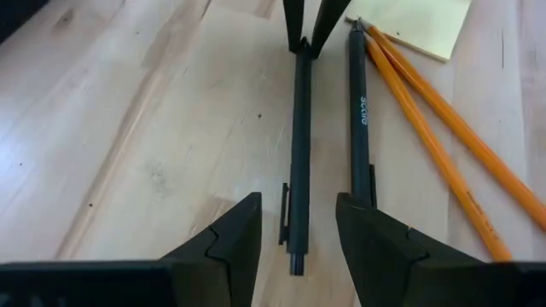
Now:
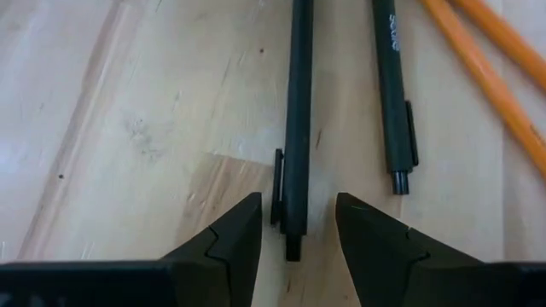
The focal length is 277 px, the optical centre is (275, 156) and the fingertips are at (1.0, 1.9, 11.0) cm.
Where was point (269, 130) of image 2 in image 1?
[260, 181]
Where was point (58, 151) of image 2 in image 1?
[91, 184]
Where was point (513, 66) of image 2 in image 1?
[459, 144]
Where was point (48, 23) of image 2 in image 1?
[96, 82]
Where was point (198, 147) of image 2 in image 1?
[202, 189]
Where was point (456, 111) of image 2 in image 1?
[412, 177]
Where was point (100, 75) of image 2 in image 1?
[132, 124]
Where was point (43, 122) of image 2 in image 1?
[83, 160]
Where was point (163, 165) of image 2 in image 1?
[173, 201]
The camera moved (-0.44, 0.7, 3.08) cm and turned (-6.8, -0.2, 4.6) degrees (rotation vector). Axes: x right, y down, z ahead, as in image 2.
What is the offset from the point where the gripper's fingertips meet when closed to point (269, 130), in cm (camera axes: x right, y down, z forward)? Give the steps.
In image 1: (260, 181)
Lens distortion: small
With the camera's turn undone = (260, 181) rotated by (6.8, 0.2, -4.6) degrees = (262, 149)
Parallax in y = 149 - 130 = 19 px
Pixels from centre = 149 - 156 = -7 px
Depth = (focal length * move down - pixels from centre * move ahead) / parallax = (277 * 0.7 - (-7) * 3.08) / 19 = (193.9 - (-21.56)) / 19 = 215.46 / 19 = 11.3 cm
Right of the camera = (x - centre x) * depth / focal length = (269 - 275) * 11.3 / 277 = -0.2 cm
Down from the camera = (y - centre y) * depth / focal length = (130 - 156) * 11.3 / 277 = -1.1 cm
Offset = (right, down, depth) - fingertips = (-0.2, -1.1, 11.3) - (1.0, 1.9, 11.0) = (-1.2, -3.0, 0.3) cm
Would closing now pinch that exact spot? no
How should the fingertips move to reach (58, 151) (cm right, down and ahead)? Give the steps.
In image 1: (91, 184)
Lens distortion: small
With the camera's turn undone = (91, 184) rotated by (6.8, 0.2, -4.6) degrees = (95, 165)
Parallax in x = 95 - 58 = 37 px
Pixels from centre = 95 - 275 = -180 px
Depth = (focal length * move right - pixels from centre * move ahead) / parallax = (277 * (-0.44) - (-180) * 3.08) / 37 = (-121.88 - (-554.4)) / 37 = 432.52 / 37 = 11.7 cm
Right of the camera = (x - centre x) * depth / focal length = (58 - 275) * 11.7 / 277 = -9.2 cm
Down from the camera = (y - centre y) * depth / focal length = (151 - 156) * 11.7 / 277 = -0.2 cm
Offset = (right, down, depth) - fingertips = (-9.2, -0.2, 11.7) - (1.0, 1.9, 11.0) = (-10.2, -2.1, 0.7) cm
Would closing now pinch that exact spot? no
